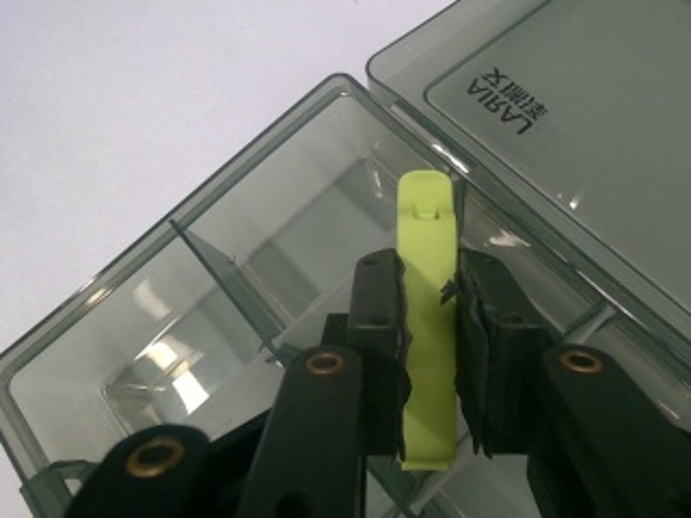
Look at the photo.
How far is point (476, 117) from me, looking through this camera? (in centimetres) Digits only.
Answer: 15.4
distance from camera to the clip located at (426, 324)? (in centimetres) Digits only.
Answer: 8.6
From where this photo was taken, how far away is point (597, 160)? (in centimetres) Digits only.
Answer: 14.6
